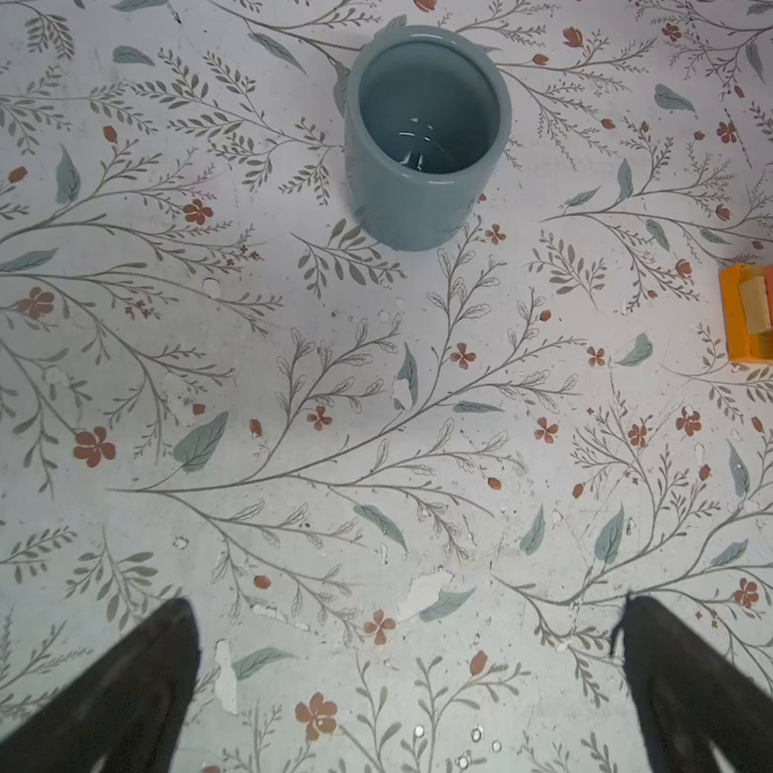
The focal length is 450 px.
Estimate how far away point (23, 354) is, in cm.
22.7
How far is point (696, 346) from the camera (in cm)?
28.9
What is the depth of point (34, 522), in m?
0.215
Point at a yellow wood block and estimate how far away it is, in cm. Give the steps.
Pixel: (755, 288)
Endpoints: (751, 279), (759, 333)
Apparent size = sqrt((759 - 751)^2 + (333 - 279)^2) = 55 px
Physical size: about 3.1 cm
Distance from the camera = focal length * physical size / apparent size = 450 * 3.1 / 55 = 25.4 cm
